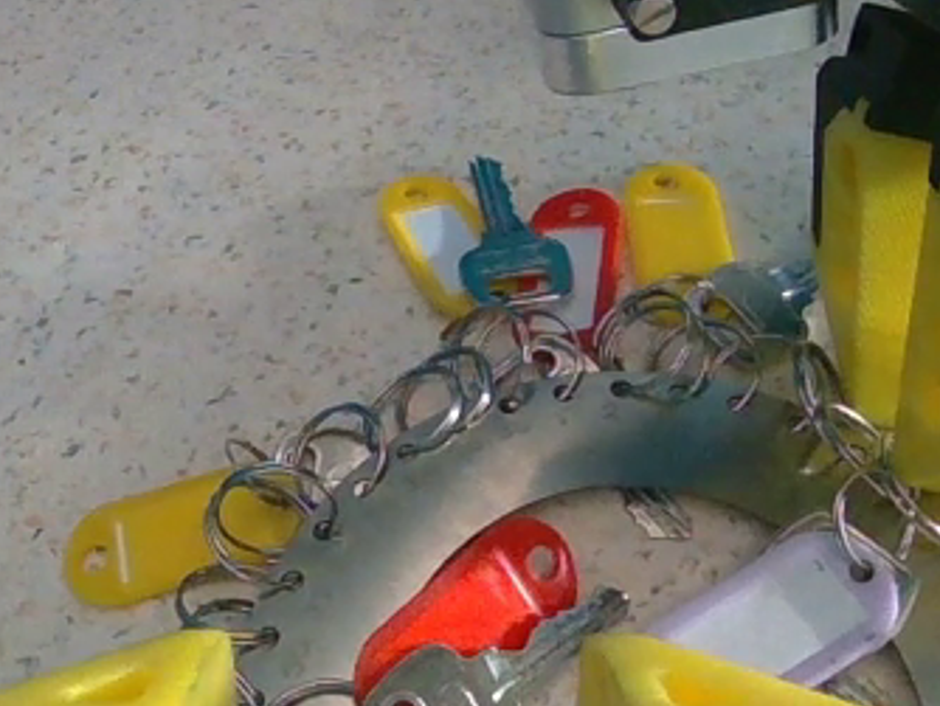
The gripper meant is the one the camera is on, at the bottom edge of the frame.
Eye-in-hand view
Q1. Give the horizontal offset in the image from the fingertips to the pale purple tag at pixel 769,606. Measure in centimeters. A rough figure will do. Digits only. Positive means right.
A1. 6

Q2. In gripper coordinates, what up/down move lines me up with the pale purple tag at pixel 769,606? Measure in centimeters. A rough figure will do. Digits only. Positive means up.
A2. -6

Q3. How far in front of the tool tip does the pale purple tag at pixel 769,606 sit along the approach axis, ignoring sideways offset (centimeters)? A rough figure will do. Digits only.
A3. 8

